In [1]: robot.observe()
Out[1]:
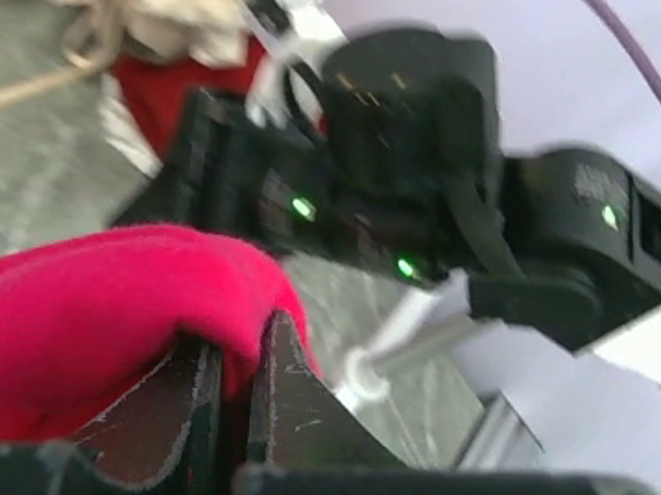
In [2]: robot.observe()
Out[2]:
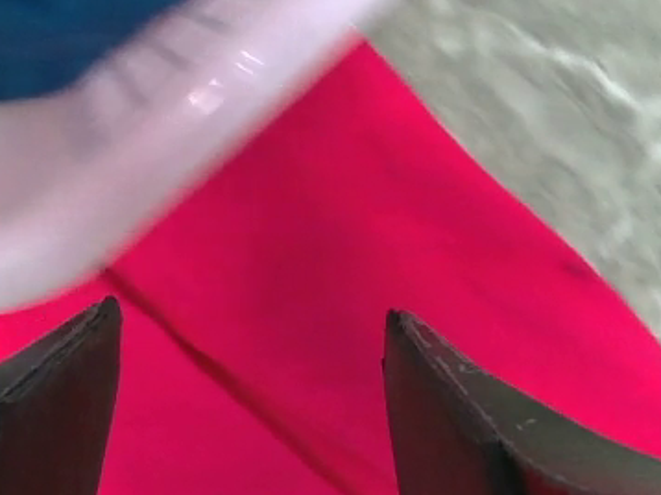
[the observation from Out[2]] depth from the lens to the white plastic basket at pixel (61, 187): 123 mm
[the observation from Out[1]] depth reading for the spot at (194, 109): 363 mm
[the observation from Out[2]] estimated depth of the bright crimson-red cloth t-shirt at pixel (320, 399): 250 mm
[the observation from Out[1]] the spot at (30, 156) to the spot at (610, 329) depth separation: 286 mm
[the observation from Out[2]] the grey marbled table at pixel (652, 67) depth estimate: 256 mm
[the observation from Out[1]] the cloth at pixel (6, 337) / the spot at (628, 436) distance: 863 mm
